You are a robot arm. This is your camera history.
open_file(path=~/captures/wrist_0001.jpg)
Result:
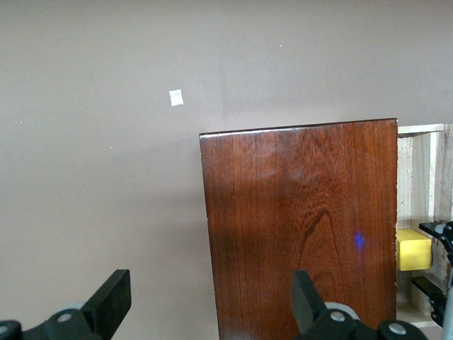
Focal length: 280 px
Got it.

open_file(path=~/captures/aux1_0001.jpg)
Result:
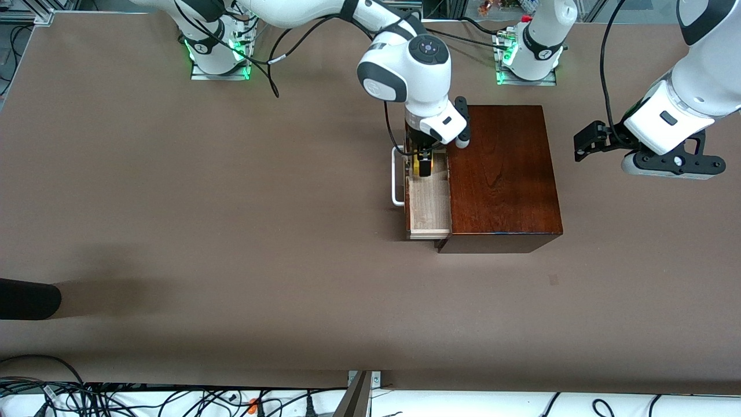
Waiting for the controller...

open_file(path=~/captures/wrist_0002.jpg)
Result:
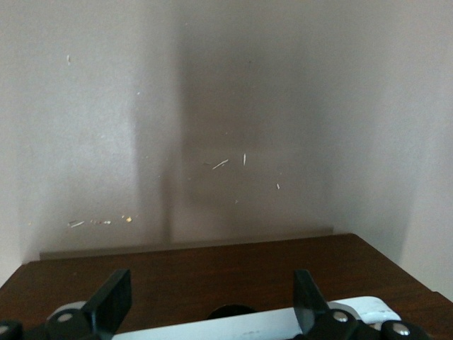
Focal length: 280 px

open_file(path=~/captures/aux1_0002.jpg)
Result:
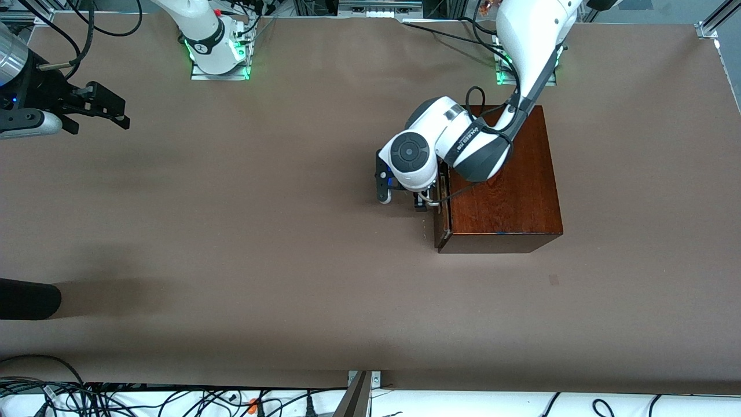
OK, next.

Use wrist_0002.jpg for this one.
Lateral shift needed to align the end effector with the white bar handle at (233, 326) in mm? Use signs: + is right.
13

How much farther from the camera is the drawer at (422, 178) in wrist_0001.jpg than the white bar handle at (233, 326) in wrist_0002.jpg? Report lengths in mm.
280

